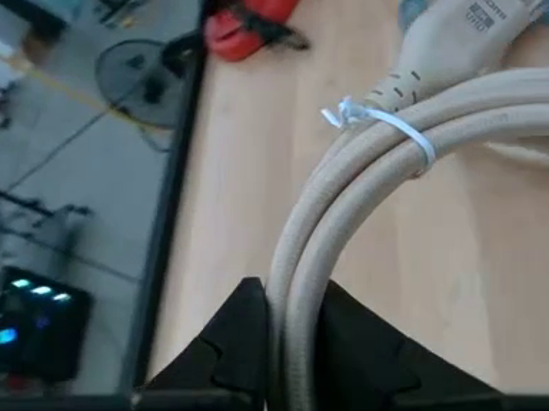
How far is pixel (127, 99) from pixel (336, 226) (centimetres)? 229.7 cm
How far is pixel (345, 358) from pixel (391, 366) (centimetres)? 1.2 cm
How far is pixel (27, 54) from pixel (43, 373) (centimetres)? 413.8 cm
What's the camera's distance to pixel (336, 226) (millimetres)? 93 mm
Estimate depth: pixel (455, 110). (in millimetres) 102 mm
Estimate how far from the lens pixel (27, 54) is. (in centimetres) 498.4 cm
